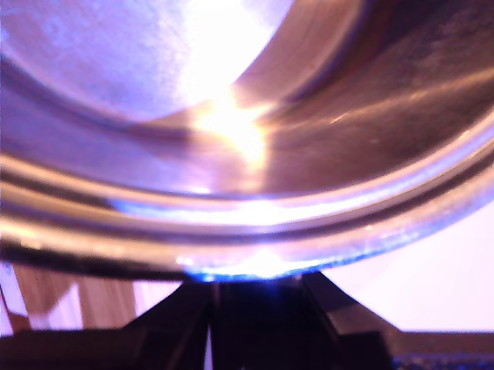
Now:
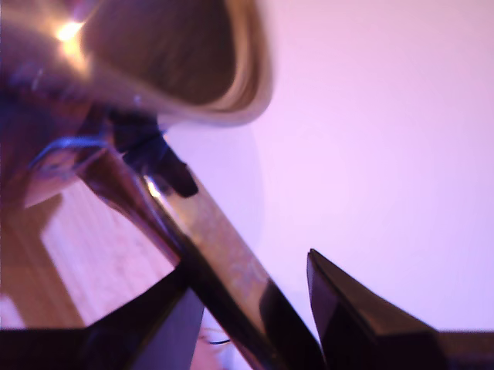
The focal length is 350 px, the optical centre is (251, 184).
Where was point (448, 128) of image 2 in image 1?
out of view
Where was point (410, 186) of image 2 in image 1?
out of view
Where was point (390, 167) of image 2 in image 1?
out of view
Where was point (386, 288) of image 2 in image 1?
out of view
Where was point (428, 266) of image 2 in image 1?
out of view
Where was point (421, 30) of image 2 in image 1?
out of view
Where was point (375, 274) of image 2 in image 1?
out of view
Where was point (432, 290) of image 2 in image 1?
out of view
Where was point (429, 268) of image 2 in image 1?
out of view
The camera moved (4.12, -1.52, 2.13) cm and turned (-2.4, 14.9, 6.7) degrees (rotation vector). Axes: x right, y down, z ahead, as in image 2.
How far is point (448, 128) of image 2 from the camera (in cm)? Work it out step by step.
In image 1: out of view, so can't triangulate
Estimated depth ≈ 35.6 cm
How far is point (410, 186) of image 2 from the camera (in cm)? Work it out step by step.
In image 1: out of view, so can't triangulate
Estimated depth ≈ 38.9 cm
